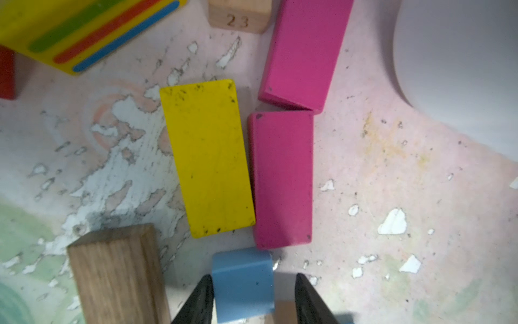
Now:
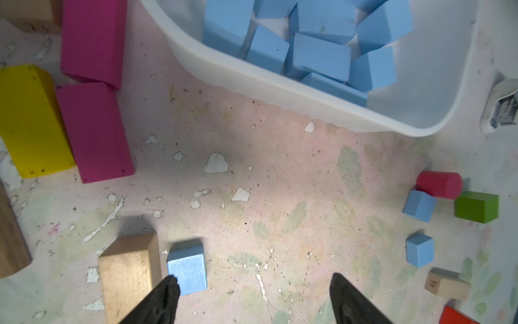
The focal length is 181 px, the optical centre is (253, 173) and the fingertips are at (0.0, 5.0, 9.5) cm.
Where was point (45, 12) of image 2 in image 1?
[265, 1]
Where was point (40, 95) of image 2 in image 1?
[235, 125]
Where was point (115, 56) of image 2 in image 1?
[329, 72]
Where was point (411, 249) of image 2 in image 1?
out of view
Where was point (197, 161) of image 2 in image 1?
[373, 217]
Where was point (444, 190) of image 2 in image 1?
out of view
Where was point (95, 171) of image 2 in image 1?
[276, 235]
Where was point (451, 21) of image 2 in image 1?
out of view
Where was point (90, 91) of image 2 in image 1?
[294, 122]
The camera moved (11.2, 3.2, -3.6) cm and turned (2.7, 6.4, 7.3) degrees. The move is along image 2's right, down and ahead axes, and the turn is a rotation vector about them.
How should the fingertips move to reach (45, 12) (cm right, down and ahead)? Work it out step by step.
Match in image 1: (265, 1)
Lens distortion: small
Without the rotation = (265, 1) rotated by (-2.7, -6.4, -7.3) degrees = (224, 17)
Disparity in x = 224 - 45 = 179 px
Pixels from centre = 224 - 253 = -29 px
Depth = (focal length * move right - pixels from centre * move ahead) / disparity = (181 * 11.2 - (-29) * (-3.6)) / 179 = (2027.2 - 104.4) / 179 = 1922.8 / 179 = 10.7 cm
Right of the camera ≈ -12.2 cm
Down from the camera ≈ -8.9 cm
From the fingertips = (right, down, depth) - fingertips = (-12.2, -8.9, 10.7) - (0.0, 5.0, 9.5) = (-12.2, -13.9, 1.2) cm
Between the fingers? no
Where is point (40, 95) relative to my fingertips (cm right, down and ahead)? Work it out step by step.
Match in image 1: (235, 125)
Lens distortion: small
Without the rotation = (235, 125) rotated by (-2.7, -6.4, -7.3) degrees = (209, 137)
Disparity in x = 209 - 40 = 169 px
Pixels from centre = 209 - 253 = -44 px
Depth = (focal length * move right - pixels from centre * move ahead) / disparity = (181 * 11.2 - (-44) * (-3.6)) / 169 = (2027.2 - 158.4) / 169 = 1868.8 / 169 = 11.1 cm
Right of the camera ≈ -13.0 cm
Down from the camera ≈ -4.5 cm
From the fingertips = (right, down, depth) - fingertips = (-13.0, -4.5, 11.1) - (0.0, 5.0, 9.5) = (-13.0, -9.5, 1.6) cm
Between the fingers? no
